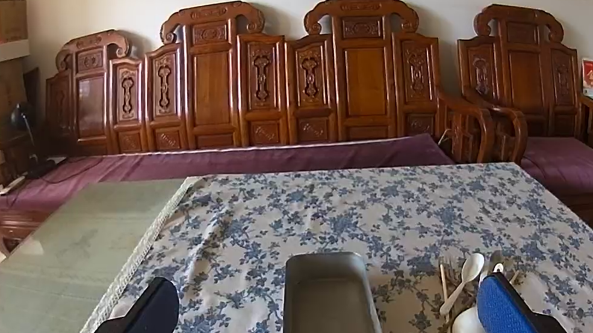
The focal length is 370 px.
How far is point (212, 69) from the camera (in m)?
1.63
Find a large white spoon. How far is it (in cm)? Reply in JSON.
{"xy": [474, 263], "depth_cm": 59.6}
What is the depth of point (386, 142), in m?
1.61
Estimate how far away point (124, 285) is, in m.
0.58
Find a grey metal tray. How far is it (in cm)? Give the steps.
Pixel: (330, 320)
Edges: (283, 318), (376, 312)
Size in pixels = sqrt((376 - 283)^2 + (318 - 312)^2) = 93 px
Real size ≈ 13.7 cm
Depth = focal length * real size / size in pixels = 370 * 13.7 / 93 = 54.5 cm
